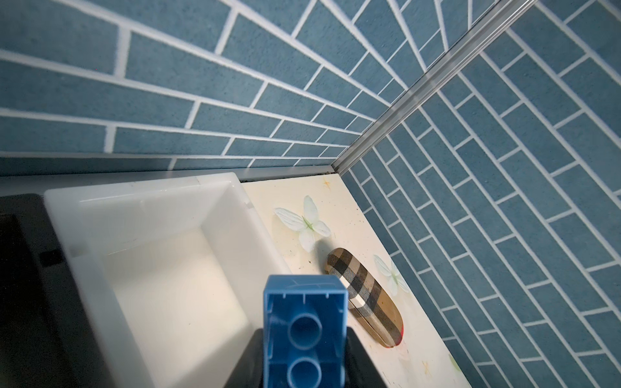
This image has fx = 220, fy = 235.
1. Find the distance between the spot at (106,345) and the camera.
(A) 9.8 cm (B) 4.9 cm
(A)
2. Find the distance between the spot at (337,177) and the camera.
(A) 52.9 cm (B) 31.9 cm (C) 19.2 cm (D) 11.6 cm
(A)
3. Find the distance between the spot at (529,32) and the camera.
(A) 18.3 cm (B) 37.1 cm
(B)
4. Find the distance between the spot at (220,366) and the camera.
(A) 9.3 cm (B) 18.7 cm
(B)
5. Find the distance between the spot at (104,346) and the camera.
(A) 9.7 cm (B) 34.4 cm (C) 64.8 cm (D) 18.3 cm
(A)
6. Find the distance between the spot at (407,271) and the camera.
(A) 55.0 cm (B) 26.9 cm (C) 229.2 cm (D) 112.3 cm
(A)
